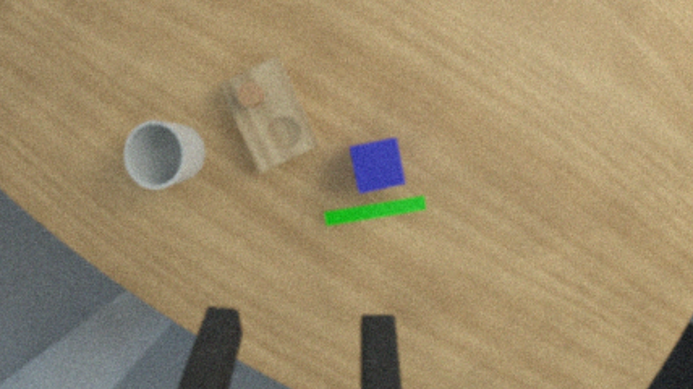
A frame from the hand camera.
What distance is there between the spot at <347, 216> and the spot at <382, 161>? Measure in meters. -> 0.05
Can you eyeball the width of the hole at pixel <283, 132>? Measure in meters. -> 0.02
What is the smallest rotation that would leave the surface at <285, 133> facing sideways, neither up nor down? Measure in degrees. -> 90
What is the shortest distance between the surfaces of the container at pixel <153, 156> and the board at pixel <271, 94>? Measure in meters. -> 0.03
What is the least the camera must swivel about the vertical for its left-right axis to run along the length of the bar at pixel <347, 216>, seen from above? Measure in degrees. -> 9
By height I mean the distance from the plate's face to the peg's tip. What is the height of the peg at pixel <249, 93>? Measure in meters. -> 0.01
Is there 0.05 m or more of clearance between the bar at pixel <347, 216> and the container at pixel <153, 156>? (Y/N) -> Y.
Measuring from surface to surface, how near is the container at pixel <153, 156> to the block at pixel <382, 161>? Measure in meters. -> 0.10
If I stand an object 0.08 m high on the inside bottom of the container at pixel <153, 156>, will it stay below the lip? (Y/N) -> N.
